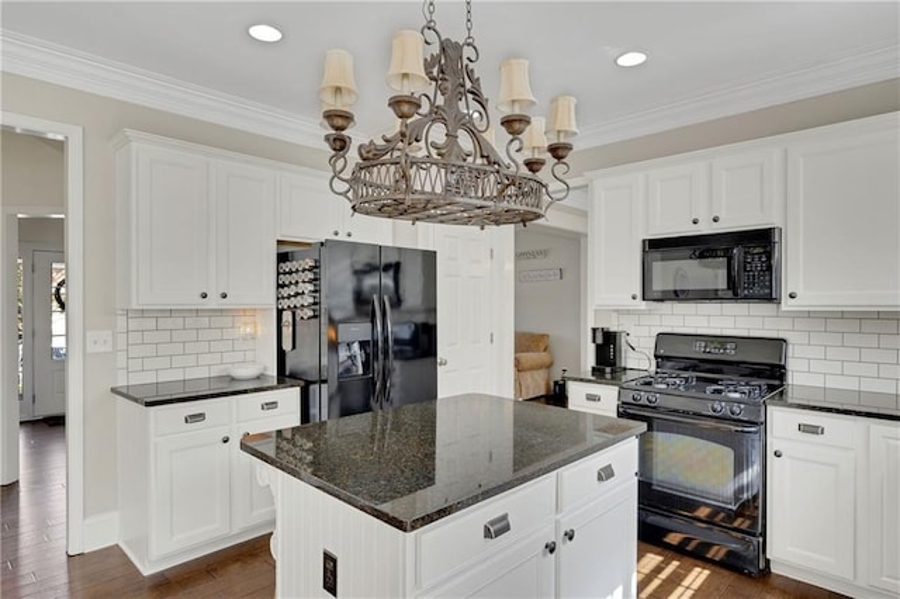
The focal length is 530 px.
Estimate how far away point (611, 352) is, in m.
3.719
